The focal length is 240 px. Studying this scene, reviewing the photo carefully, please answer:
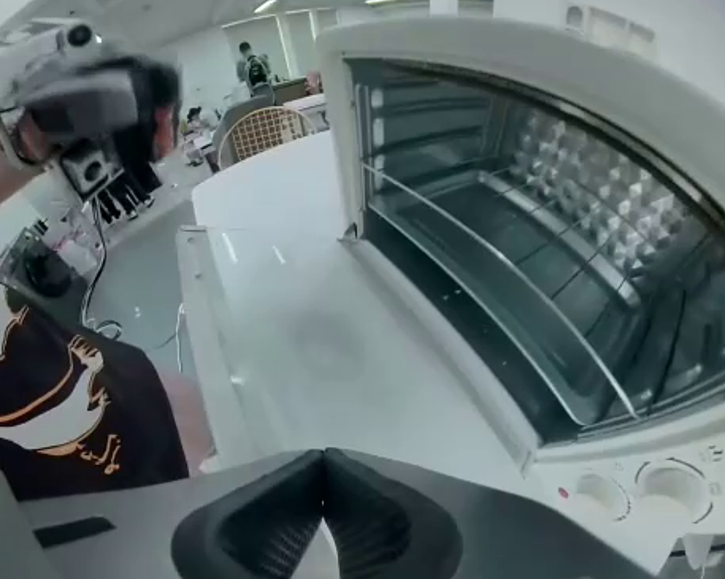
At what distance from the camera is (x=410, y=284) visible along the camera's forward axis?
0.29 meters

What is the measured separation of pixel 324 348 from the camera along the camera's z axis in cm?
25.1

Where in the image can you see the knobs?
(671,486)

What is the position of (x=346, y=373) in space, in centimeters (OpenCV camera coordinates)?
(-1.5, 8.6, 23.4)

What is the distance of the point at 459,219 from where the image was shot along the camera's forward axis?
294 mm

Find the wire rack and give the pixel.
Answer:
(505, 327)

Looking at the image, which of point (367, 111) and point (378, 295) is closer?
point (367, 111)

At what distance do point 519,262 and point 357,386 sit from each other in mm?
225

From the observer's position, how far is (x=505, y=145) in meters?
0.31

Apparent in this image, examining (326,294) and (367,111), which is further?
(326,294)

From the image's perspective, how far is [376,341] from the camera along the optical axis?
0.25 metres

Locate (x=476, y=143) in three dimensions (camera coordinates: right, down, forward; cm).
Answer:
(16.0, -20.4, 30.6)

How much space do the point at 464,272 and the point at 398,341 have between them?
3.90 inches

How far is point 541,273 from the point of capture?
0.25 metres

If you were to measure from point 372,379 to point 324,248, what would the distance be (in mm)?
200

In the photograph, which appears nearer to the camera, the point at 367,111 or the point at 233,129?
the point at 367,111

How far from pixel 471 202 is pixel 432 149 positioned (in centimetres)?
8.7

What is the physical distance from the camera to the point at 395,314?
272 millimetres

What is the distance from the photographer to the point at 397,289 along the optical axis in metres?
0.29
